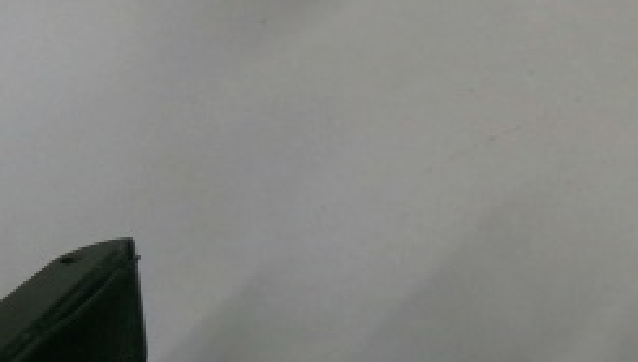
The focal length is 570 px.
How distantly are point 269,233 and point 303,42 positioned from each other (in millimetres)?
57

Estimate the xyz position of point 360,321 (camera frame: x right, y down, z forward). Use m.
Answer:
(0.009, 0.031, 0.121)

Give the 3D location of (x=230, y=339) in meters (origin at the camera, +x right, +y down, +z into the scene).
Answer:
(-0.019, 0.034, 0.119)

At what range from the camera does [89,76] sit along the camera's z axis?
152 mm

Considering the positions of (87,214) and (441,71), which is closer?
(87,214)

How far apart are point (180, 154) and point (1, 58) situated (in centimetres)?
5.9

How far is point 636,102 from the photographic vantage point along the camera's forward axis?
0.149m

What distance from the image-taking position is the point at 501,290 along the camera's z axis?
0.125 meters

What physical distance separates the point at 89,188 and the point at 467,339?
94 millimetres

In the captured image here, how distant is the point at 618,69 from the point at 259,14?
0.330 ft

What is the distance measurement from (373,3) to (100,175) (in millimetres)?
89

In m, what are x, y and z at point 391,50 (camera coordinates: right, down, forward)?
(0.020, -0.035, 0.157)

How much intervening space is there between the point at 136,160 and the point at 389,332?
0.241 ft

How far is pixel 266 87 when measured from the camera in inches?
5.94

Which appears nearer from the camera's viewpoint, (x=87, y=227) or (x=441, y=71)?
(x=87, y=227)

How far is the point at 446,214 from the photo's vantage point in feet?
0.438

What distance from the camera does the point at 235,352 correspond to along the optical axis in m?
0.118

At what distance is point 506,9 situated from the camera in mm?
165

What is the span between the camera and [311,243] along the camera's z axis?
13.0cm

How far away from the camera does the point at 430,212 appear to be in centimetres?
13.4
